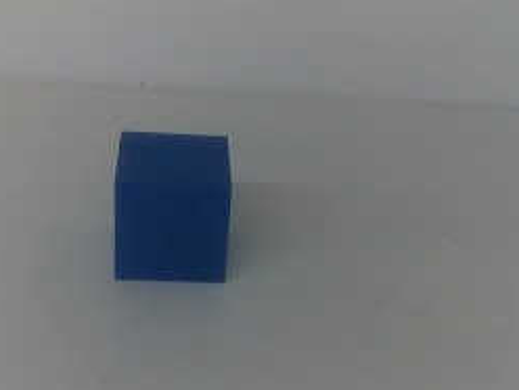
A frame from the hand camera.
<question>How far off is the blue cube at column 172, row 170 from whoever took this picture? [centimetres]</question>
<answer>about 42 centimetres</answer>
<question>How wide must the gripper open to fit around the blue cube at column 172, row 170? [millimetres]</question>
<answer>about 49 millimetres</answer>
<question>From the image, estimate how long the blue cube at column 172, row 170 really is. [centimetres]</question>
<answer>about 7 centimetres</answer>
